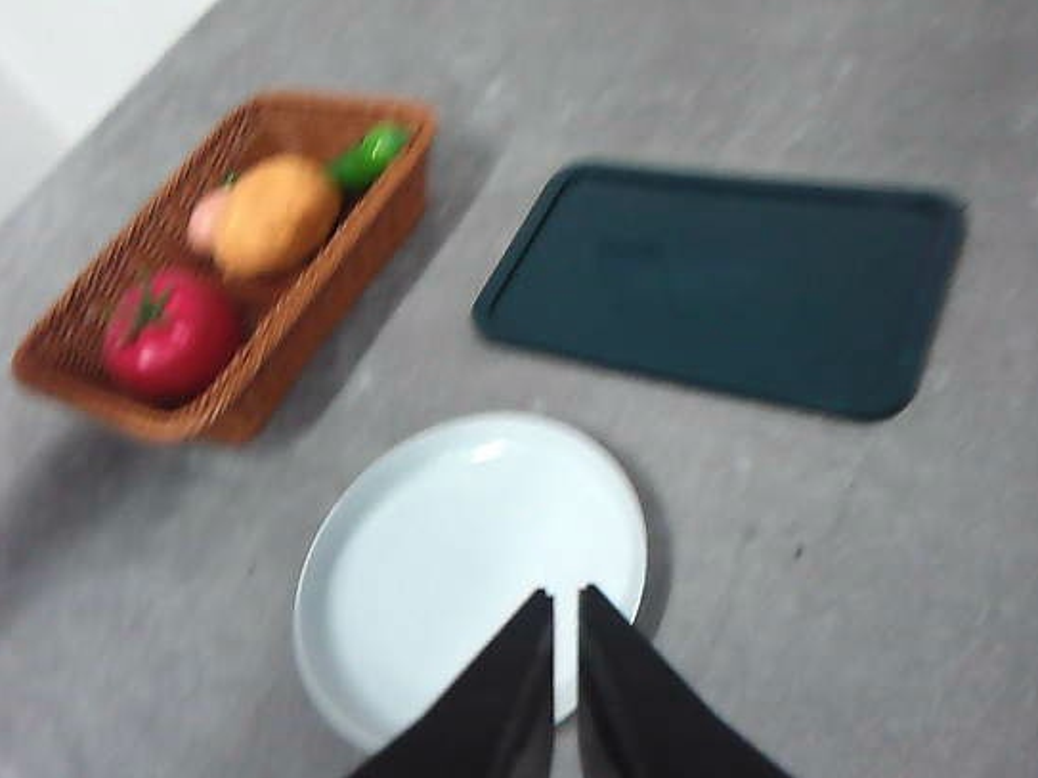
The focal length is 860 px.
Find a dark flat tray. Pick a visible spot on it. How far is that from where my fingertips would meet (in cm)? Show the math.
Where the fingertips would meet: pixel (568, 615), depth ≈ 12.3 cm
Dark flat tray: pixel (729, 287), depth ≈ 50.6 cm
Forward = object depth - fingertip depth = 50.6 - 12.3 = 38.3 cm
Right of the fingertips ≈ 9.7 cm
Down from the fingertips ≈ -10.1 cm
Total distance = √(forward² + right² + down²) = √(38.3² + 9.7² + (-10.1)²) = 40.8 cm
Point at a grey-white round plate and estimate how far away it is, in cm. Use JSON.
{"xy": [473, 564], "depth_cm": 44.9}
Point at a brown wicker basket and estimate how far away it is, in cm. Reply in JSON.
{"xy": [301, 318], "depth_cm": 54.3}
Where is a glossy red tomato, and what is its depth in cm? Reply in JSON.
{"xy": [171, 331], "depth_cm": 53.3}
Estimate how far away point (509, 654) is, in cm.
10.0
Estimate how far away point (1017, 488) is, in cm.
39.8
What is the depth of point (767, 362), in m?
0.468
